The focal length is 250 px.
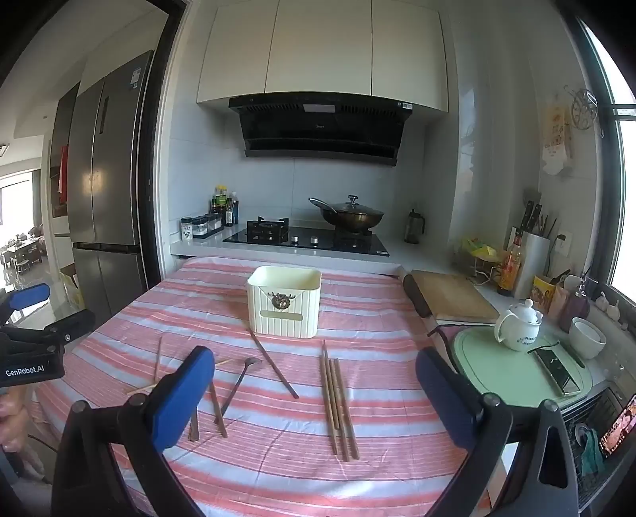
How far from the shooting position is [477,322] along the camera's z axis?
51.2 centimetres

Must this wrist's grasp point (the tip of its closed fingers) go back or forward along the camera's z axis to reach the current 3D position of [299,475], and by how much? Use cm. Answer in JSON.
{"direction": "forward", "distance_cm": 11.6}

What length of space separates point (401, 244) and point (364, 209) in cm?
30.3

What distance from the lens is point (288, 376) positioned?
436 mm

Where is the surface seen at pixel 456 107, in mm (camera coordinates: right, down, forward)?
(633, -740, 758)

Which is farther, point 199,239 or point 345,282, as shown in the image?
point 199,239

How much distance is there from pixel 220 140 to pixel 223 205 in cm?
43.8

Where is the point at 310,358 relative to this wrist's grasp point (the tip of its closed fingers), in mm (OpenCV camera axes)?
(-9, 138, 362)

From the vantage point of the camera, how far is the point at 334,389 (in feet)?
1.341

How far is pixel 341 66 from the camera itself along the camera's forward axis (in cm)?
82.9

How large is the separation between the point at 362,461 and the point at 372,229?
135.3 centimetres

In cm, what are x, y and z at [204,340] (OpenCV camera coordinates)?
(-25.3, 15.0, 50.7)

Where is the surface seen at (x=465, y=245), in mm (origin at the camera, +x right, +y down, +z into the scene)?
(633, -122, 882)

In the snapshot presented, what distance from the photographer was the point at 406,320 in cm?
63.1

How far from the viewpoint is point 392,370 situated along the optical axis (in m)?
0.457

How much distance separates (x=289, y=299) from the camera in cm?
51.7

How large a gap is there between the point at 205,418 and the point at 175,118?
117.1 centimetres

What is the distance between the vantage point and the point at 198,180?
3.855 ft

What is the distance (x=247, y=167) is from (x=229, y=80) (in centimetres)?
59.7

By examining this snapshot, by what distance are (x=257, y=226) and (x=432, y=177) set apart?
96.9 centimetres

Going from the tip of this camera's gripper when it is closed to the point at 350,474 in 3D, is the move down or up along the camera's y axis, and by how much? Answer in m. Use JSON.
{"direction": "down", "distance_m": 0.236}

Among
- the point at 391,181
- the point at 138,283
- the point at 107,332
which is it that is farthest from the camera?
the point at 391,181

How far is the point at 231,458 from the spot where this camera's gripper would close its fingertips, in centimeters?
28.1

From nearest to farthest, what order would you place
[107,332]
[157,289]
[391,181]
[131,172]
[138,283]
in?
1. [107,332]
2. [157,289]
3. [131,172]
4. [138,283]
5. [391,181]

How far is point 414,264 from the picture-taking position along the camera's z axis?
0.948 m

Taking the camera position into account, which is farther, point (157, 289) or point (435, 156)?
point (435, 156)

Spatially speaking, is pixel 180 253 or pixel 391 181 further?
pixel 391 181
